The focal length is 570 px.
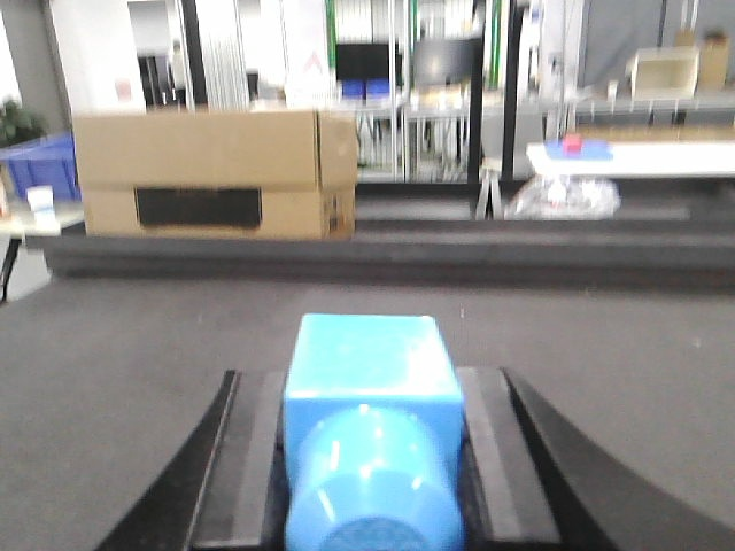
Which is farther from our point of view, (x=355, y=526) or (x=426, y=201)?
(x=426, y=201)

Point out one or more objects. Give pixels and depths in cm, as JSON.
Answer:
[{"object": "white table", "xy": [627, 157], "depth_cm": 204.7}, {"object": "belt", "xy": [139, 344], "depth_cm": 81.3}]

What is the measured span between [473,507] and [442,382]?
2.0cm

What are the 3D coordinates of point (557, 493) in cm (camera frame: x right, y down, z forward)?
(2.7, 3.3, 8.0)

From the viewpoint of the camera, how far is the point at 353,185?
116.9 cm

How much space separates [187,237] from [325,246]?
0.260 m

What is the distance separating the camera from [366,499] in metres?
0.078

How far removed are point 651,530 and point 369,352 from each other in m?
0.054

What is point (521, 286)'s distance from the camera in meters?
0.934

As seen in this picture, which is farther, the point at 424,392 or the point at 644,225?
the point at 644,225

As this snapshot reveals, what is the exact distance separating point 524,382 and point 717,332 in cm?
79.2

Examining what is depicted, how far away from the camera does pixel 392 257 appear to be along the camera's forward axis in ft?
3.164

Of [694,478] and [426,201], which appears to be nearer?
[694,478]

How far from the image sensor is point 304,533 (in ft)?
0.256

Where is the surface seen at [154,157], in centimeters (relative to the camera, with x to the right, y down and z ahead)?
(-37.8, -17.8, 102.4)

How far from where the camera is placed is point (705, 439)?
56.1cm

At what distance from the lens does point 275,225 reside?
1016mm

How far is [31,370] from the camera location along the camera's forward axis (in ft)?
2.512
